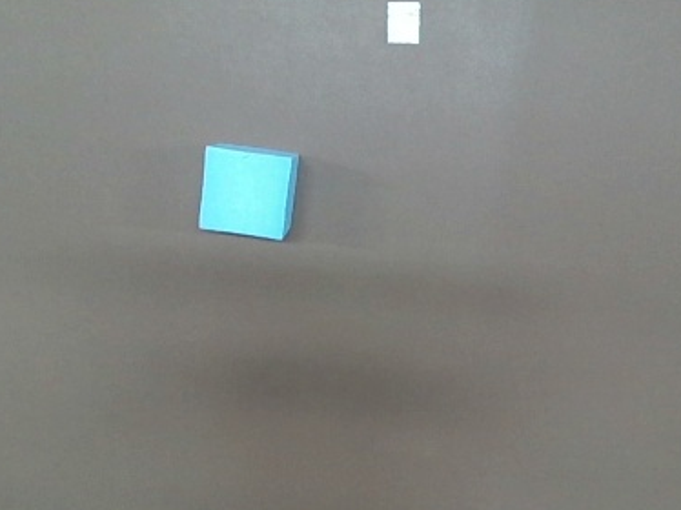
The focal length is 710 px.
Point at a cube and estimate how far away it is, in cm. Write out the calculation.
Location: (248, 192)
Opposite edges: (201, 187), (296, 198)
Size in the image = sqrt((296 - 201)**2 + (198 - 187)**2) = 96 px
Physical size ~ 6.8 cm
Distance from the camera = focal length * physical size / size in the image = 710 * 6.8 / 96 = 50.3 cm
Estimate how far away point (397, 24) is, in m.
0.53
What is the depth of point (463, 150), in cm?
54.8
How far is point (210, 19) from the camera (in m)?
0.53
